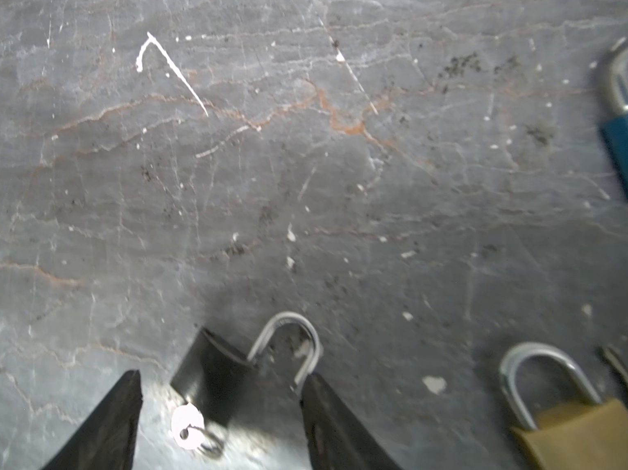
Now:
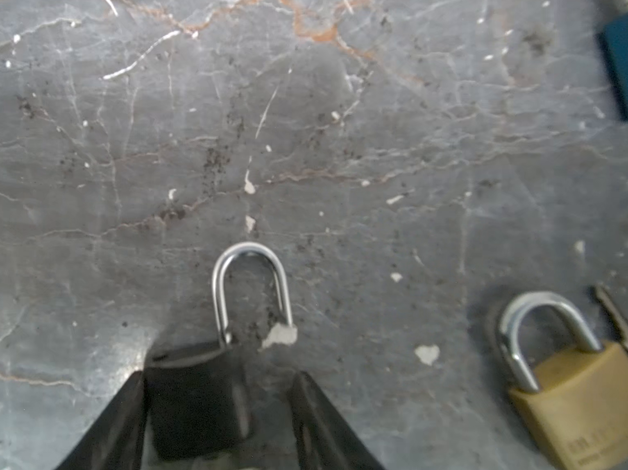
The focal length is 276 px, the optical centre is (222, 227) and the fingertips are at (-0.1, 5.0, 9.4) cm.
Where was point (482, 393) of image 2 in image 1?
[486, 427]
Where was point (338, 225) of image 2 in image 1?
[359, 270]
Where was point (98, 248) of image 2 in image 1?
[182, 270]
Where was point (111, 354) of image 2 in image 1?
[184, 345]
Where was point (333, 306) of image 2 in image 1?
[353, 333]
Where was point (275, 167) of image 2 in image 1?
[311, 223]
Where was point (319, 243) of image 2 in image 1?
[343, 282]
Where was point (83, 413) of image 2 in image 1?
[163, 385]
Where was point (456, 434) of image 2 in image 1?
[460, 459]
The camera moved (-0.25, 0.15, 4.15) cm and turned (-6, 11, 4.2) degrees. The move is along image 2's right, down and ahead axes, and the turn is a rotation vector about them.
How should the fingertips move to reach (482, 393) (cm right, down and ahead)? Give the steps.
Same point in image 1: (486, 427)
Lens distortion: small
Without the rotation = (486, 427) rotated by (6, -11, -4.2) degrees = (398, 348)
Disparity in x = 398 − 482 = -84 px
Pixels from centre = 398 − 222 = 176 px
Depth = (focal length × move right − pixels from centre × move ahead) ÷ disparity = (276 × (-0.25) − 176 × 4.15) ÷ (-84) = (-69 − 730.4) ÷ (-84) = -799.4 ÷ (-84) = 9.5 cm
Right of the camera ≈ 9.0 cm
Down from the camera ≈ 5.4 cm
From the fingertips = (right, down, depth) − fingertips = (9.0, 5.4, 9.5) − (-0.1, 5.0, 9.4) = (9.1, 0.4, 0.1) cm
If I closed now, would that point be between the fingertips? no
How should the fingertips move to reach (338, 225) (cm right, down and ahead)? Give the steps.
Same point in image 1: (359, 270)
Lens distortion: small
Without the rotation = (359, 270) rotated by (6, -11, -4.2) degrees = (299, 231)
Disparity in x = 299 − 338 = -39 px
Pixels from centre = 299 − 222 = 77 px
Depth = (focal length × move right − pixels from centre × move ahead) ÷ disparity = (276 × (-0.25) − 77 × 4.15) ÷ (-39) = (-69 − 319.55) ÷ (-39) = -388.55 ÷ (-39) = 10.0 cm
Right of the camera = (x − centre x) × depth ÷ focal length = (338 − 222) × 10.0 ÷ 276 = 4.2 cm
Down from the camera = (y − centre y) × depth ÷ focal length = (225 − 227) × 10.0 ÷ 276 = -0.1 cm
From the fingertips = (right, down, depth) − fingertips = (4.2, -0.1, 10.0) − (-0.1, 5.0, 9.4) = (4.3, -5.1, 0.6) cm
If I closed now, would that point be between the fingertips? no
